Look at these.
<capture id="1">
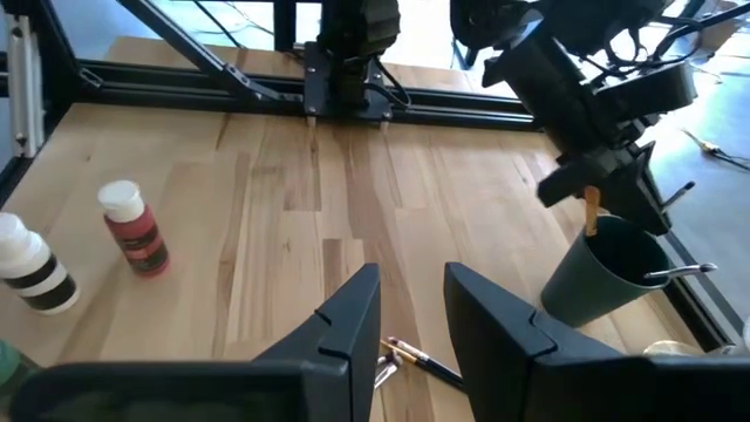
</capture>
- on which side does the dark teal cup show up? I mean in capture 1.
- right
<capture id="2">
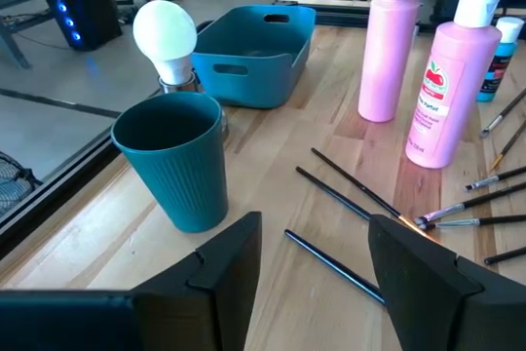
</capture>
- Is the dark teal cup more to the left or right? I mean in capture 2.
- left
